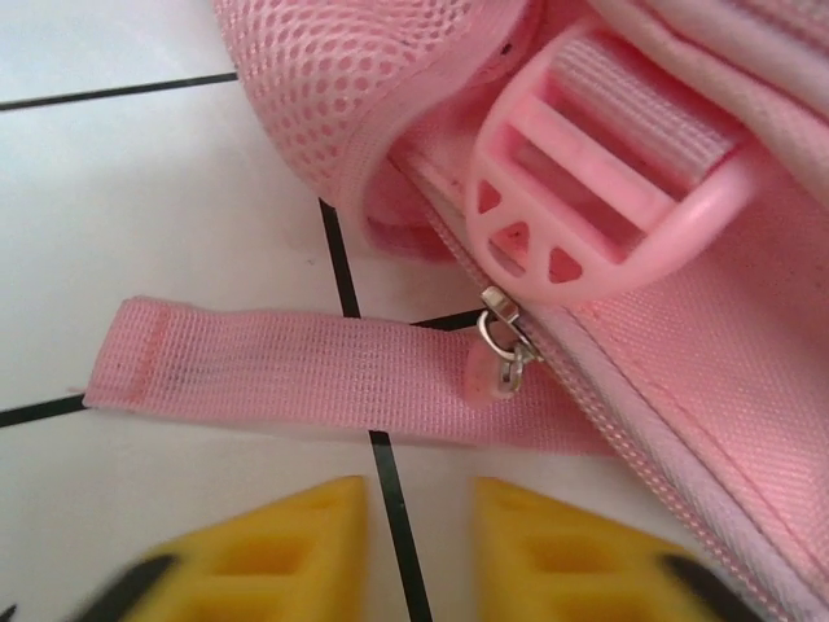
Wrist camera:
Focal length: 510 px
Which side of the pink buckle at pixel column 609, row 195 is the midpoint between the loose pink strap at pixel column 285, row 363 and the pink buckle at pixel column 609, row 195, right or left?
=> left
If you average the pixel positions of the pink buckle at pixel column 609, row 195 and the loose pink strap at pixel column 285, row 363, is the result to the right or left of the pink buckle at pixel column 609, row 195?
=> left
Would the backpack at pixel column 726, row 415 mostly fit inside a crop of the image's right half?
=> yes
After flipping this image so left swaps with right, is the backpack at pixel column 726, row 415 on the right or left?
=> left
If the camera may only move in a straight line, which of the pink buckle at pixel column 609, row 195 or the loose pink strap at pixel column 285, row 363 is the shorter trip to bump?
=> the pink buckle
